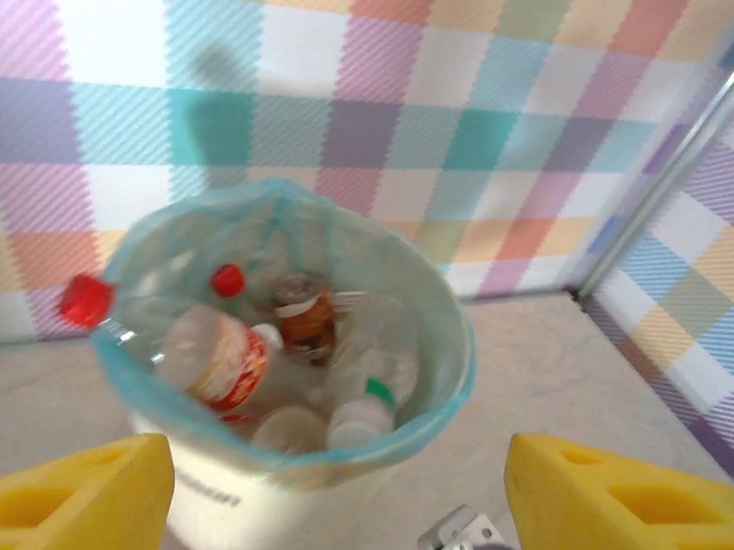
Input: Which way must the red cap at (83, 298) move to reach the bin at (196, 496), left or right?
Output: right
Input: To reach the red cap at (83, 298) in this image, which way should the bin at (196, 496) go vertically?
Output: up
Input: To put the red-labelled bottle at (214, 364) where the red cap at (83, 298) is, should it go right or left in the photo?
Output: left
